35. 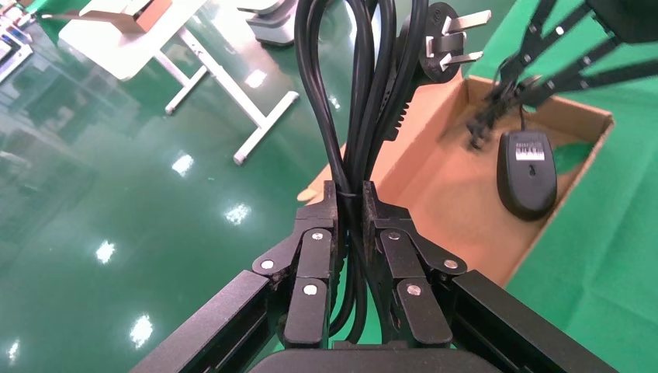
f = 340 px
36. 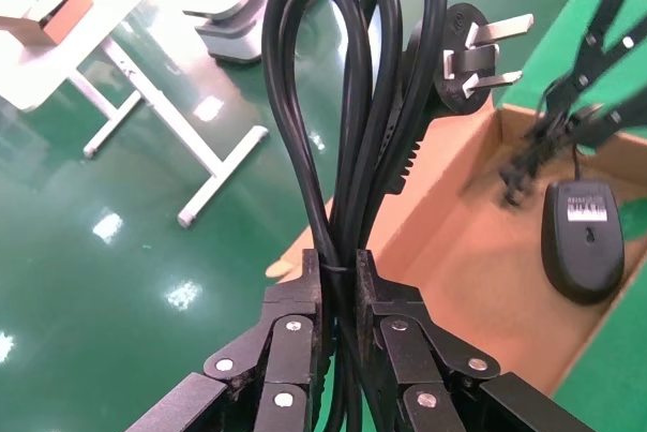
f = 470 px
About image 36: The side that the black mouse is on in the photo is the right.
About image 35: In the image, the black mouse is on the right.
